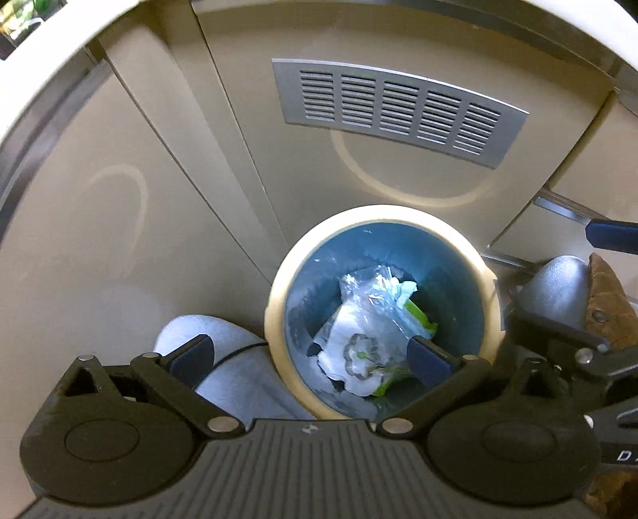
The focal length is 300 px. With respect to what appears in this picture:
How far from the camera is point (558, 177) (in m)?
0.22

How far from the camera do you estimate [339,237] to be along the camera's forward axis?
15.06 inches

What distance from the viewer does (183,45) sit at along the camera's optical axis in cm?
21.0

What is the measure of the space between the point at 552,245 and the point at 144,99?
1.768 feet

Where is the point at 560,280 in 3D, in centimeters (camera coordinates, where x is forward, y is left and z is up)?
(30.0, -33.1, -1.8)

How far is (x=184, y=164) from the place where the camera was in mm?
312

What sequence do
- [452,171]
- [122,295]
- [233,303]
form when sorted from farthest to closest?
[233,303], [452,171], [122,295]

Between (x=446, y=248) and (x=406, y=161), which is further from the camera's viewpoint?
(x=446, y=248)

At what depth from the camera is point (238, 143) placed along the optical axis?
354 mm

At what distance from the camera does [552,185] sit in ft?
0.77

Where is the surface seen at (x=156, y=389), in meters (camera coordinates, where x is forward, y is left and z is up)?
(0.070, 0.045, -0.034)

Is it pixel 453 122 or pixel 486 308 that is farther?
pixel 486 308

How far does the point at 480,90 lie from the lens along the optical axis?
0.605 feet

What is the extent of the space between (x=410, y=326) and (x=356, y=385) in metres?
0.15

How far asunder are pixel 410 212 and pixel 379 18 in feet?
0.83

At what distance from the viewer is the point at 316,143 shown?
0.32m

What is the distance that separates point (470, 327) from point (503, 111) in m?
0.28

